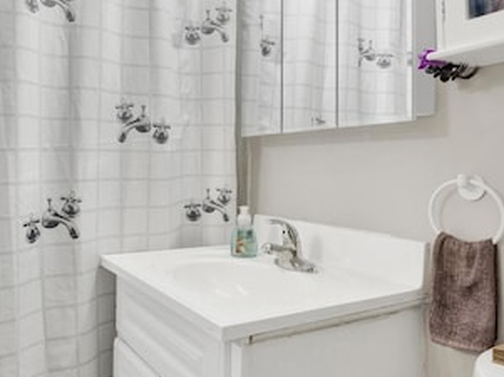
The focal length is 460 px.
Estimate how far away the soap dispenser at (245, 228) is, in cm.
136.4
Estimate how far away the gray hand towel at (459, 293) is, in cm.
91.4
